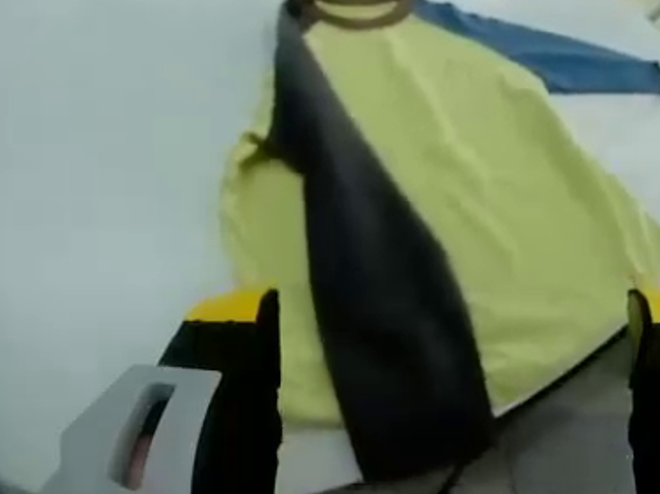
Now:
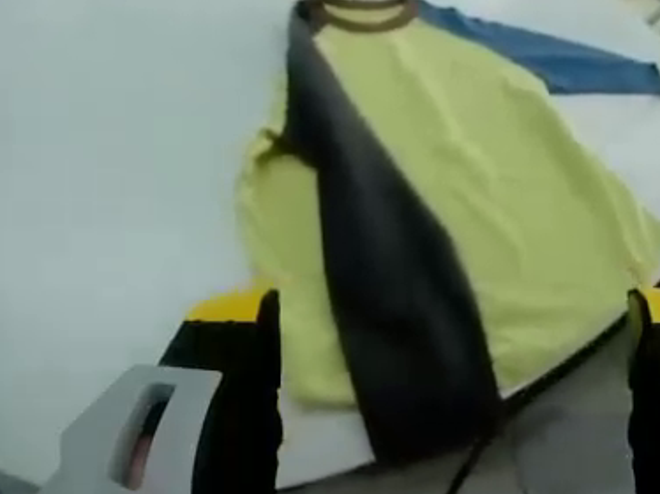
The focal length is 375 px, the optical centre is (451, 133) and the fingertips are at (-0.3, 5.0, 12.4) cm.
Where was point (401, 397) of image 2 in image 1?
[389, 416]
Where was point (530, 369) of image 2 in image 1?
[525, 385]
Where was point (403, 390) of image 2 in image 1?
[392, 407]
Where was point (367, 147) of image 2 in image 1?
[356, 150]
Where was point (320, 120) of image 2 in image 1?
[307, 120]
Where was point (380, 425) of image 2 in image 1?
[367, 444]
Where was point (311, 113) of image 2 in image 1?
[298, 113]
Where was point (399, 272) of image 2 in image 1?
[388, 284]
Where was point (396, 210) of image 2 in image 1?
[385, 217]
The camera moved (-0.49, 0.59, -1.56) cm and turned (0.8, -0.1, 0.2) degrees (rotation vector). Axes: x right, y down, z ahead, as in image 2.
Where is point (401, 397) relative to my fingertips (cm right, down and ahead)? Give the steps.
Same point in image 1: (389, 416)
Lens distortion: too large to triangulate
Depth: about 17.8 cm
Right of the camera: about -2.9 cm
Down from the camera: about 15.4 cm
From the fingertips = (right, down, depth) - fingertips = (-2.9, 15.4, 17.8) - (-0.3, 5.0, 12.4) = (-2.6, 10.4, 5.4) cm
Is that point where the fingertips would close? no
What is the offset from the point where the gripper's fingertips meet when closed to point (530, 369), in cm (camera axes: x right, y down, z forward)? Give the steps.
Same point in image 1: (525, 385)
Lens distortion: too large to triangulate
Depth: about 21.9 cm
Right of the camera: about 5.5 cm
Down from the camera: about 16.4 cm
From the fingertips = (right, down, depth) - fingertips = (5.5, 16.4, 21.9) - (-0.3, 5.0, 12.4) = (5.8, 11.4, 9.5) cm
Is that point where the fingertips would close? no
